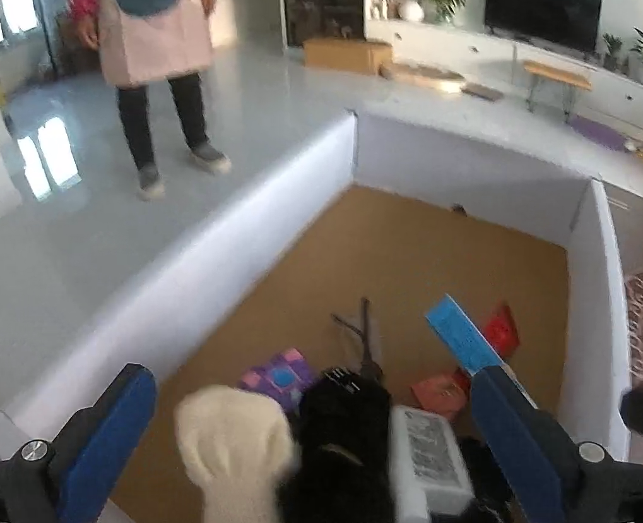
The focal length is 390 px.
Input: So how far away from us is the surface at column 341, row 98 in this picture, in cm? A rough figure will do.
Output: 234 cm or so.
Input: Roughly how far is the surface at column 337, row 204 from the surface at column 633, row 223 in the actual scene, in cm? A rough figure will do.
Output: Around 48 cm.
Input: What's the z-distance of the surface at column 633, row 223 from the camera, in cm? A rough figure will do.
Output: It's about 48 cm away.
